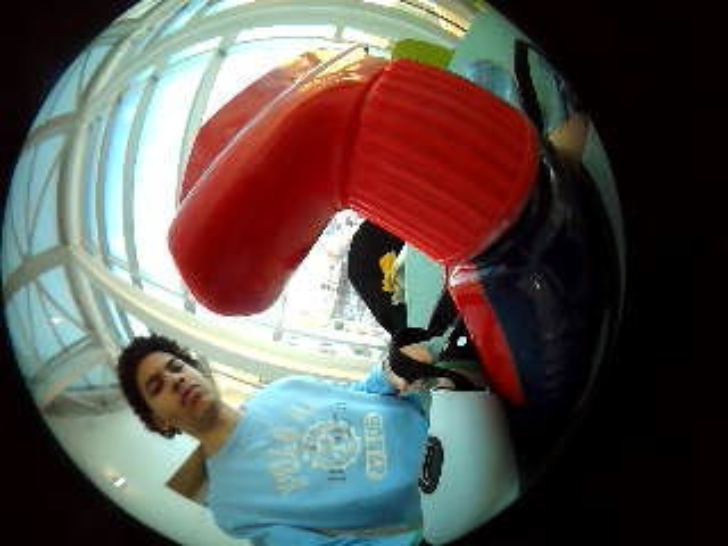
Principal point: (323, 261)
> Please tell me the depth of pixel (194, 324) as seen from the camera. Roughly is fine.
about 149 cm
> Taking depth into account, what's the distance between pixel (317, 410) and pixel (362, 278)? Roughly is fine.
about 58 cm
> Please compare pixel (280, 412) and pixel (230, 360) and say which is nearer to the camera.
pixel (280, 412)
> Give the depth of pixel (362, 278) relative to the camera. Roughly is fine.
about 81 cm
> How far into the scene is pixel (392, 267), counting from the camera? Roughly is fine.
about 72 cm
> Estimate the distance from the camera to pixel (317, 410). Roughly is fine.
about 34 cm
